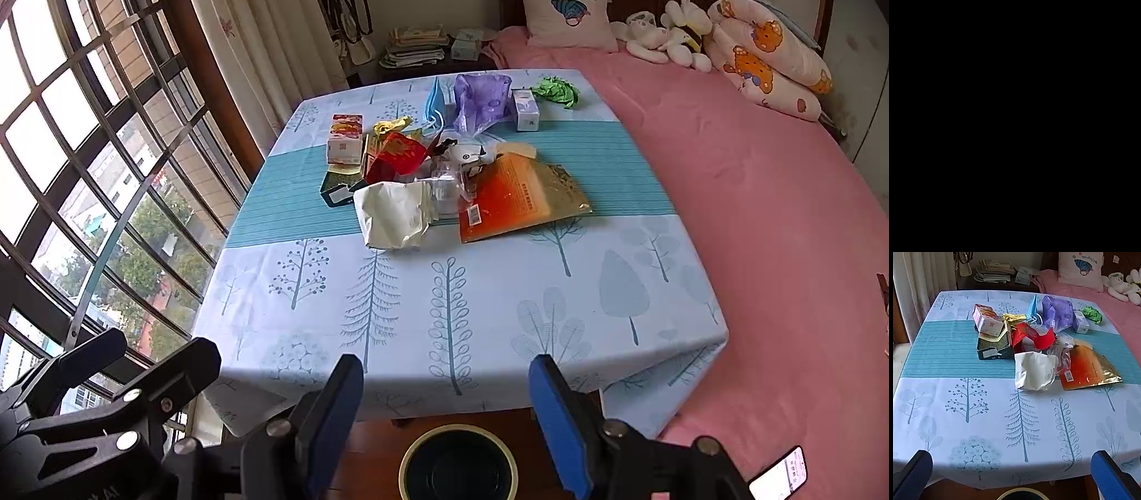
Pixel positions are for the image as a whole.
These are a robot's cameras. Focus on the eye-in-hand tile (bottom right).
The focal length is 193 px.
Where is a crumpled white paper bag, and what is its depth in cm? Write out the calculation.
Position in the image: (1034, 371)
Edges: (1015, 371), (1055, 371)
Span in the image = 1055 − 1015 = 40 px
True span ≈ 7.8 cm
Distance = focal length × true span ÷ span in the image = 193 × 7.8 ÷ 40 = 37.6 cm
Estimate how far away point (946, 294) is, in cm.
64.2
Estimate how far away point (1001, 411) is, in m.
0.362
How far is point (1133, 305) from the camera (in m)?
1.166
